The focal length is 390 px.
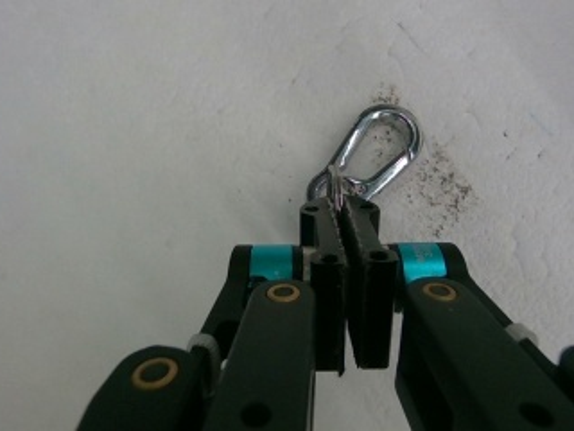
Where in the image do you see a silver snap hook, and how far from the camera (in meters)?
(379, 149), 0.133 meters

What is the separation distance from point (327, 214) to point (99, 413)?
6.7cm

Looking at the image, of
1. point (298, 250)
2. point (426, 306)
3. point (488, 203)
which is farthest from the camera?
point (488, 203)

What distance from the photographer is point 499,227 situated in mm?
128

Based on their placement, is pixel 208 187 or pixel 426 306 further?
pixel 208 187

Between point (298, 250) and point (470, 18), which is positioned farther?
point (470, 18)

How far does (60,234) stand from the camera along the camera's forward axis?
0.140 m

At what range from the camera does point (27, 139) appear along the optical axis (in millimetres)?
145

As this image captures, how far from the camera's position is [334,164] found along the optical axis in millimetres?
134

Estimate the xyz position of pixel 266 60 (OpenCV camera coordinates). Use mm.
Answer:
(-7, -56, 140)

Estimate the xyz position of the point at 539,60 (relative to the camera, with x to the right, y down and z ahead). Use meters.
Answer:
(0.088, -0.054, 0.132)

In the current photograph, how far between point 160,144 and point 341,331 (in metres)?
0.095

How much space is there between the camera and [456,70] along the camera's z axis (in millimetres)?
134

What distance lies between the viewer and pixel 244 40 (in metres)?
0.142

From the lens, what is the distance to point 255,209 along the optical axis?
0.135 meters

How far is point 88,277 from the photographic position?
13.8 cm

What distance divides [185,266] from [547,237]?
12.2 centimetres

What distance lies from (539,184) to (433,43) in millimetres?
60
